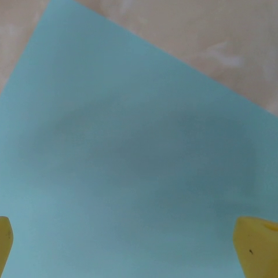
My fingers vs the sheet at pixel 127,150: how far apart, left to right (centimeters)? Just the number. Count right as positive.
+0.3
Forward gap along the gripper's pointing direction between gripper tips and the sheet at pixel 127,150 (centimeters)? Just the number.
3.8
